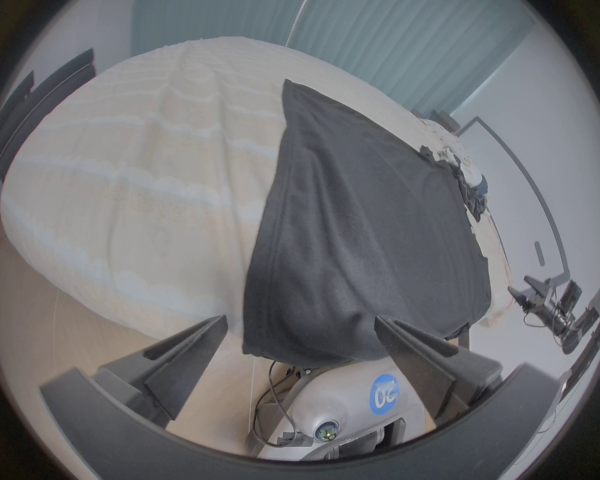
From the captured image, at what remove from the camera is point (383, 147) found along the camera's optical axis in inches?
10.19

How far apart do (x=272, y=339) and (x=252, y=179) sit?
0.125 metres

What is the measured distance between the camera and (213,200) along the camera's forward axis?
111 mm

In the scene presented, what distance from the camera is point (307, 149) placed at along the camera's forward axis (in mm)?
160

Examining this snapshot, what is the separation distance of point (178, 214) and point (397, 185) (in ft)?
0.882

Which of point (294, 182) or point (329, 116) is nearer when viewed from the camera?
point (294, 182)

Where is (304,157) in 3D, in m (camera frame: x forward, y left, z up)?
(0.152, -0.005, 0.082)

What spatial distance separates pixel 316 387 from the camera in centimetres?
24.2

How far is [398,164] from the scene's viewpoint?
9.94 inches

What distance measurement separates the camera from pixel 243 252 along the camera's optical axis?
0.106m

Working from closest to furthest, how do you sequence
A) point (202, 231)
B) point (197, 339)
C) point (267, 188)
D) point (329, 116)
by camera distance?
point (197, 339)
point (202, 231)
point (267, 188)
point (329, 116)

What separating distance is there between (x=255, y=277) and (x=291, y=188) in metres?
0.076

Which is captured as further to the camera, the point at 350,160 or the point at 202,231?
the point at 350,160

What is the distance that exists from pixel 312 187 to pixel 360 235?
61mm

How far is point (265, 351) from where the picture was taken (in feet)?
0.319

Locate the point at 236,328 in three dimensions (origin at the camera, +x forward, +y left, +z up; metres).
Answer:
(0.093, 0.041, -0.057)

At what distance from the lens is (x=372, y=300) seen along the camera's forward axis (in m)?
0.126

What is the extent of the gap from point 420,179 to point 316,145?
0.840 feet

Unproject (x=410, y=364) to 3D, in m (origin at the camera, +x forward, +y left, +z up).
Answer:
(0.053, -0.051, -0.057)

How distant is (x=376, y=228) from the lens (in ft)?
0.523

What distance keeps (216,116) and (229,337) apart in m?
0.219

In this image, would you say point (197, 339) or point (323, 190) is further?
point (323, 190)

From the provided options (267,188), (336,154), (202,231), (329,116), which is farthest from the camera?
(329,116)
